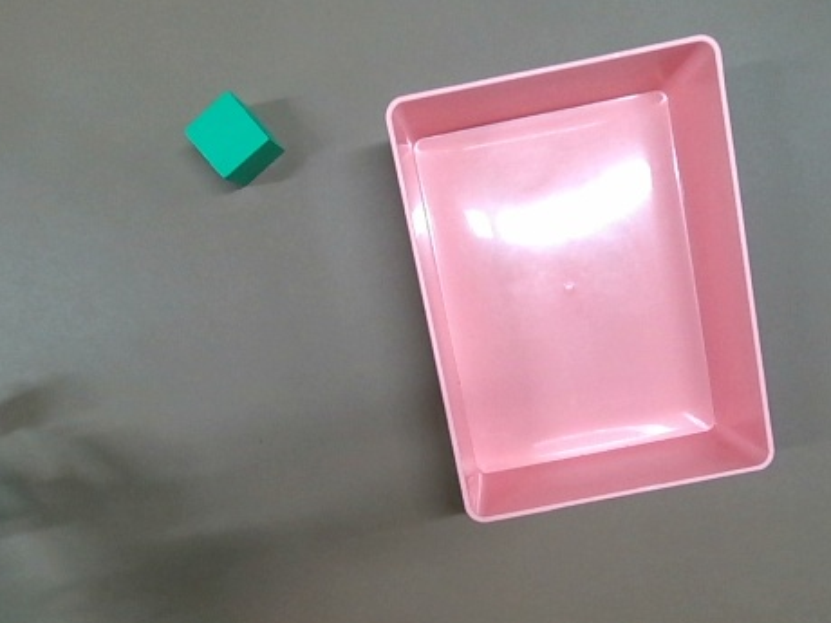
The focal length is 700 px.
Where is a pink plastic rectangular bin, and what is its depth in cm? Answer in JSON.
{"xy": [573, 190], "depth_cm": 59.5}
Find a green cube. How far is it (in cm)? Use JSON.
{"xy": [239, 147], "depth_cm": 54.8}
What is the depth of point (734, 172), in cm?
49.3
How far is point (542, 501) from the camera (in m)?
0.550
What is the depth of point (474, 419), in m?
0.629
